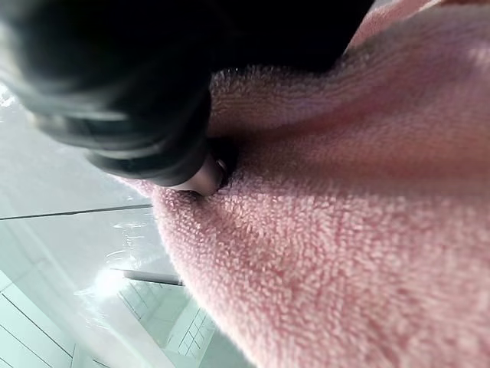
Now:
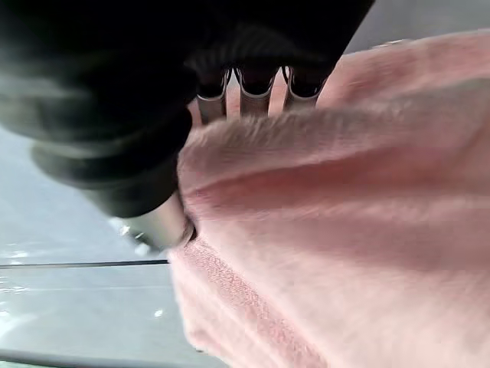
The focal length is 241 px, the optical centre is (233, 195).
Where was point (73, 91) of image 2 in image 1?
on the gripper
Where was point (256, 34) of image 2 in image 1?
on the gripper
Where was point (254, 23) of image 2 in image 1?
on the gripper
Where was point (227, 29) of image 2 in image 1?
on the gripper
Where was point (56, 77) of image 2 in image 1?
on the gripper
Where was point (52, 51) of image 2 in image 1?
on the gripper
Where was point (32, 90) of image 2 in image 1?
on the gripper
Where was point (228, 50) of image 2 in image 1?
on the gripper
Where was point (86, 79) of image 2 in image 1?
on the gripper
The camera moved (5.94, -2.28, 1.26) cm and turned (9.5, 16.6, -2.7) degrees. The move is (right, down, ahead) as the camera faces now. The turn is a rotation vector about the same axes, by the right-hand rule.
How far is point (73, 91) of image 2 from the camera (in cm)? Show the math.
In image 1: it moves with the camera, so can't triangulate
Depth by eye ~ 4.7 cm
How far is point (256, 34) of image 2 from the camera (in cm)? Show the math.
In image 1: it moves with the camera, so can't triangulate
Depth by eye ~ 6.7 cm
